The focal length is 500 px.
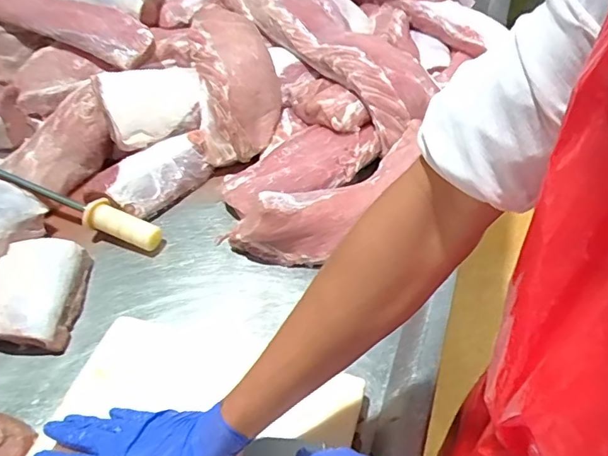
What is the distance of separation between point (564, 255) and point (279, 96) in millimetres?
650

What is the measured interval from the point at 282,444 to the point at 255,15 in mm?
701

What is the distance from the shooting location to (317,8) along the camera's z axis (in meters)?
0.889

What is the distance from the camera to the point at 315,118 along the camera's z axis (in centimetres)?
79.9

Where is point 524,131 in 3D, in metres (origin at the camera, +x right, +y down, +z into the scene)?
(0.121, -0.053, 0.274)

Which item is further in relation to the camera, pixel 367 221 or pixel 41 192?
pixel 41 192

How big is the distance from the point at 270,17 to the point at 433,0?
1.113ft

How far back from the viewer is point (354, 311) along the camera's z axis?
35.9 centimetres

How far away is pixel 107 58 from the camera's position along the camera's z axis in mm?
838

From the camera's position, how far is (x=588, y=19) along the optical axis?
0.245 m

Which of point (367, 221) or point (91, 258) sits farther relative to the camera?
point (91, 258)

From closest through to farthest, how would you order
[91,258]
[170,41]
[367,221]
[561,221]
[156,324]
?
[561,221] < [367,221] < [156,324] < [91,258] < [170,41]

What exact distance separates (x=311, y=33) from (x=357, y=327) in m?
0.608

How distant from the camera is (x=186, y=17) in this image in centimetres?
93.9

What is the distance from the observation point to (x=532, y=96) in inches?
10.47

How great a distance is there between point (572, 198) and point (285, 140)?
0.588m

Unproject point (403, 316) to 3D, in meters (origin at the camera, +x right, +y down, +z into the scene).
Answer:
(0.075, 0.067, 0.375)

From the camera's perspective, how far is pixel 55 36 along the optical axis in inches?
34.21

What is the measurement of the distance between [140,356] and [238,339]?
0.119m

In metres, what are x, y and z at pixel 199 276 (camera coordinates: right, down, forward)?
(-0.140, 0.066, 0.677)

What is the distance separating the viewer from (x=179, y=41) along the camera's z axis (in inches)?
34.54

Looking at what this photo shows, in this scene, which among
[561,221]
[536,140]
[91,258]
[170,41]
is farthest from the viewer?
[170,41]

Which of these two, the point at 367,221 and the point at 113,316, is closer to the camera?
the point at 367,221
